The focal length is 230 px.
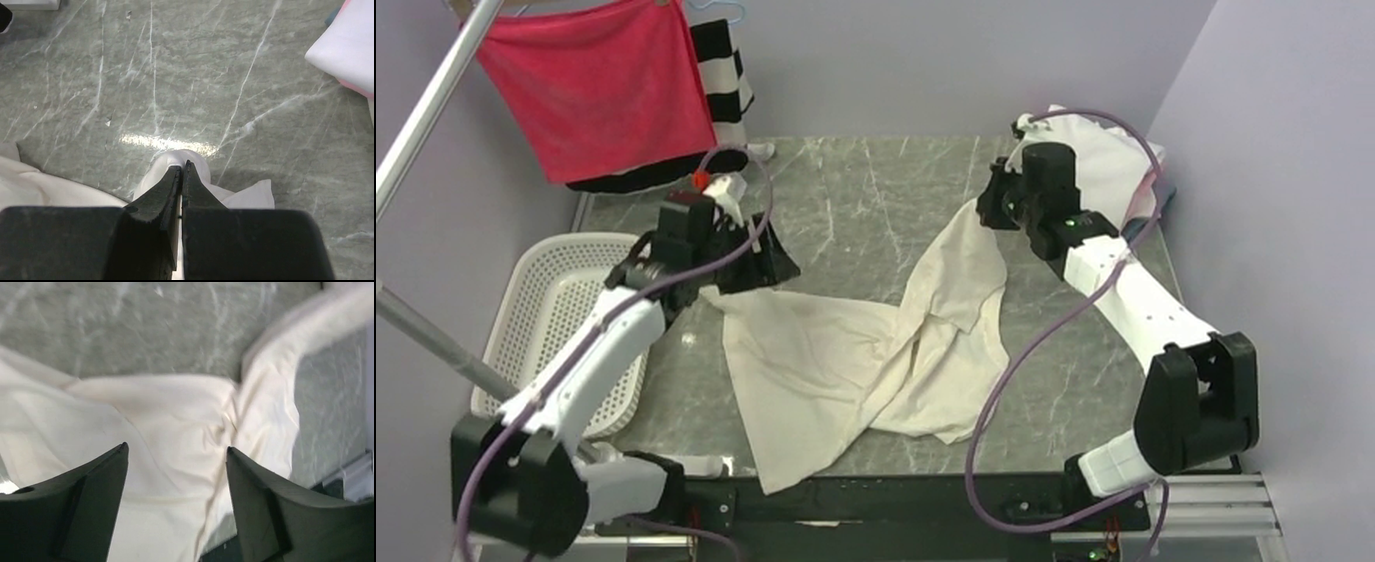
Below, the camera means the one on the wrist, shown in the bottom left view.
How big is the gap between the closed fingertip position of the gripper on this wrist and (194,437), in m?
0.204

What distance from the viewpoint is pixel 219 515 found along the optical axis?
0.390 m

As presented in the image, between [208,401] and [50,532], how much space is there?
1.021ft

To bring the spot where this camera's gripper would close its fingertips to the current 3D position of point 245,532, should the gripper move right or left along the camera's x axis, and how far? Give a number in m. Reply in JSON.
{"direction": "right", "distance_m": 0.032}

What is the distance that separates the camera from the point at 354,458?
645 mm

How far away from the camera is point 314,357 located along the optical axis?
19.49 inches

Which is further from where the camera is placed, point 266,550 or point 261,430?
point 261,430

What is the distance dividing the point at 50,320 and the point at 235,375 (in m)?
0.271

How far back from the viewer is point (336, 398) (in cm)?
55.8

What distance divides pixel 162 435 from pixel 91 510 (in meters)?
0.233

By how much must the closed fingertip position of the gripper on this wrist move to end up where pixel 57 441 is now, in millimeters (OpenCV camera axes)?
(-141, 4, 108)

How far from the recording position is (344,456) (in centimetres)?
61.1

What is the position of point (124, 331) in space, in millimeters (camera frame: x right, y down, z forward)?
(-77, -116, 285)

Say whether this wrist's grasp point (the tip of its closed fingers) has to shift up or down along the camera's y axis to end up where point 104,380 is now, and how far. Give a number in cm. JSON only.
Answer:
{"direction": "up", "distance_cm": 7.0}

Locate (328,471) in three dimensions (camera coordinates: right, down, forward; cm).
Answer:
(36.2, 12.2, 57.6)

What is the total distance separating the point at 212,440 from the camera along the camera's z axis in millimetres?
372

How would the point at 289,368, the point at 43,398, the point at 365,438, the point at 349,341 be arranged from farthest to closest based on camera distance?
the point at 365,438, the point at 349,341, the point at 289,368, the point at 43,398

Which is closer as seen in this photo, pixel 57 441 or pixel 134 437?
pixel 57 441

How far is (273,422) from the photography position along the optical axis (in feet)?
1.453

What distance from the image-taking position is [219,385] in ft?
1.205

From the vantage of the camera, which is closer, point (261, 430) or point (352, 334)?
point (261, 430)

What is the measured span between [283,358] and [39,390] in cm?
36.1

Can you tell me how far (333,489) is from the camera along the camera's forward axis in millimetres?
592

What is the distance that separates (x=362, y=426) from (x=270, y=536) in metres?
0.753

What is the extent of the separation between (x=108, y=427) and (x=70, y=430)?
43mm

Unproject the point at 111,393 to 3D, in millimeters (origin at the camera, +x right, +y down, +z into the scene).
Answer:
(-93, -38, 284)

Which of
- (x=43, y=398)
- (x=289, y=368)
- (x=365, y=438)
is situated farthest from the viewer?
(x=365, y=438)
